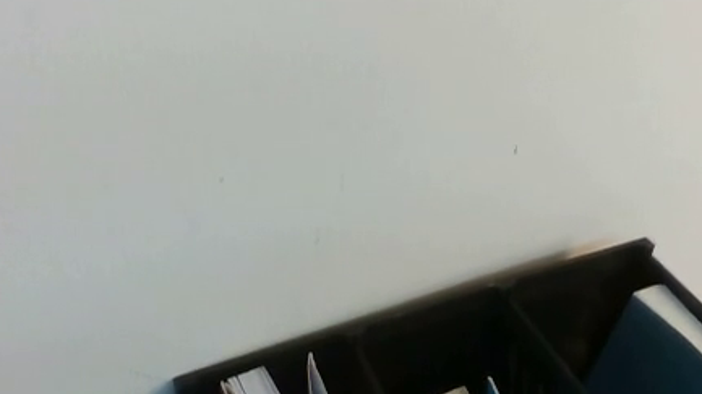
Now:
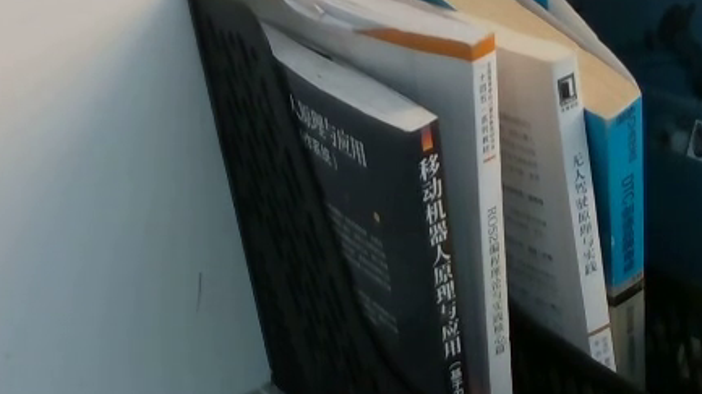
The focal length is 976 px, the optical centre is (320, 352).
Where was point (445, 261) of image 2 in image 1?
out of view
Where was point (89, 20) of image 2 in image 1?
out of view
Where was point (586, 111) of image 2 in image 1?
out of view
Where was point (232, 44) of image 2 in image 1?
out of view
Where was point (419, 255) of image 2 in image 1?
out of view
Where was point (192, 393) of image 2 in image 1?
out of view
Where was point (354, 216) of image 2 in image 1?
out of view
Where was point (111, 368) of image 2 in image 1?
out of view
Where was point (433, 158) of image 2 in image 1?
out of view
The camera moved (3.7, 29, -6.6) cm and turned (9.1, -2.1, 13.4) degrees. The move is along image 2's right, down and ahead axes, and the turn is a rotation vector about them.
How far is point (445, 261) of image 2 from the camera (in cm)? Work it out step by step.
Same point in image 1: out of view, so can't triangulate
Depth by eye ≈ 40.8 cm
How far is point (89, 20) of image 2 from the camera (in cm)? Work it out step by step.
Same point in image 1: out of view, so can't triangulate
Depth by eye ≈ 48.4 cm
